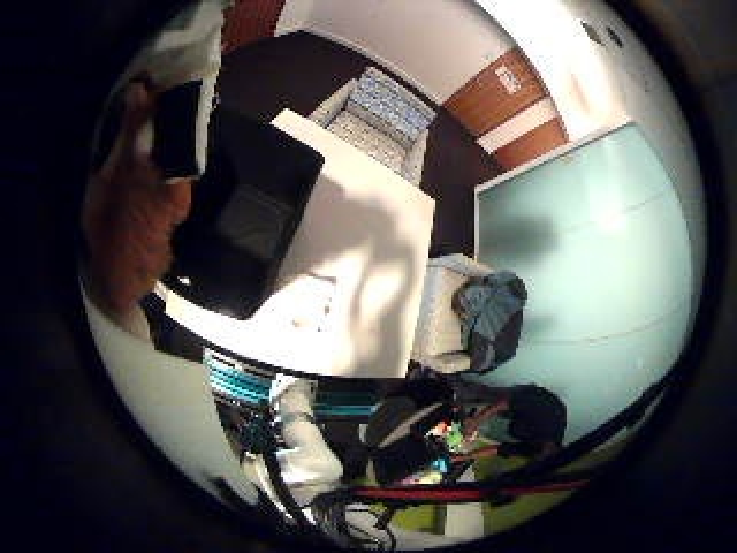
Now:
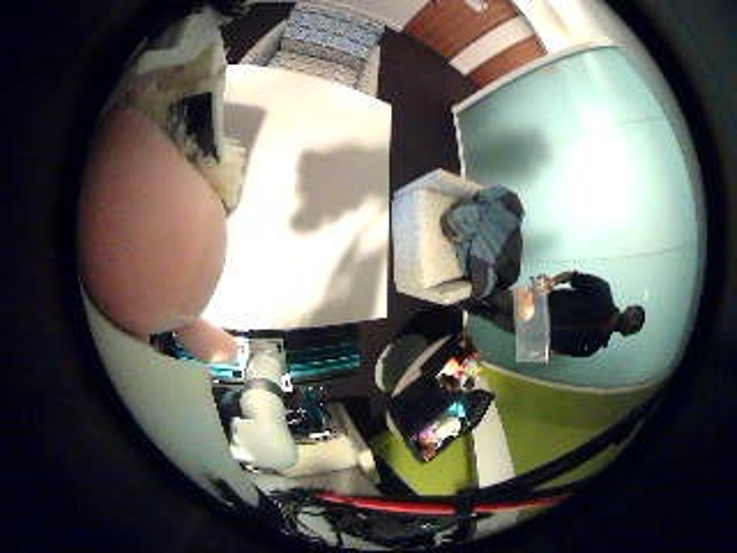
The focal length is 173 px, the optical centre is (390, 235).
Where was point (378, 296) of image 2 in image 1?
[402, 357]
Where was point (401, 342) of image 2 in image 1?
[394, 403]
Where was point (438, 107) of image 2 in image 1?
[462, 184]
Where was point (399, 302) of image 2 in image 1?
hidden
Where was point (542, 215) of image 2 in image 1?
[542, 299]
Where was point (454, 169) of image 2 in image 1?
[469, 249]
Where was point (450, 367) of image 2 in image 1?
[438, 429]
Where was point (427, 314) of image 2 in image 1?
[420, 382]
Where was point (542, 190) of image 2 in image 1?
[545, 275]
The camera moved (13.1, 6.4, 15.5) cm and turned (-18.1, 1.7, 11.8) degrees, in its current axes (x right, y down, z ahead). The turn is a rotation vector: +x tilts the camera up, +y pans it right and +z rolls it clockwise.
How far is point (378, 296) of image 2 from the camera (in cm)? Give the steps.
In image 1: (402, 357)
Lens distortion: too large to triangulate
Depth by eye ≈ 51.3 cm
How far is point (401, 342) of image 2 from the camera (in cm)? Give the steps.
In image 1: (394, 403)
Lens distortion: too large to triangulate
Depth by eye ≈ 139.1 cm
